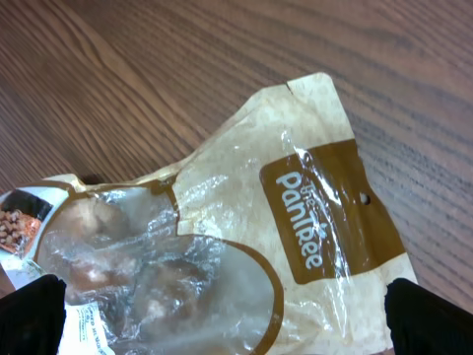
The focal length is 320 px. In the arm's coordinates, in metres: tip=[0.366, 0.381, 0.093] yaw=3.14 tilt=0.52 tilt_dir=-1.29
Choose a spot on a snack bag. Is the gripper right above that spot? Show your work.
Snack bag: at (231, 255)
Where the gripper would land: (256, 252)
Gap right in the image ≈ -0.013 m
Gap up in the image ≈ -0.002 m
Image right, in the arm's axes = (cos(yaw), sin(yaw)) = (cos(3.14), sin(3.14)) = (-1.000, 0.002)
Image up, in the arm's axes = (-sin(yaw), cos(yaw)) = (-0.002, -1.000)
Move = gap right · image right + gap up · image up = -0.013 · (-1.000, 0.002) + (-0.002) · (-0.002, -1.000) = (0.013, 0.002) m
New position = tip + move = (0.366, 0.381) + (0.013, 0.002) = (0.379, 0.383) m
Distance to move = √(0.013² + 0.002²) = 0.013 m
Lined up (within 0.02 m)? 0.013 < 0.02, so yes
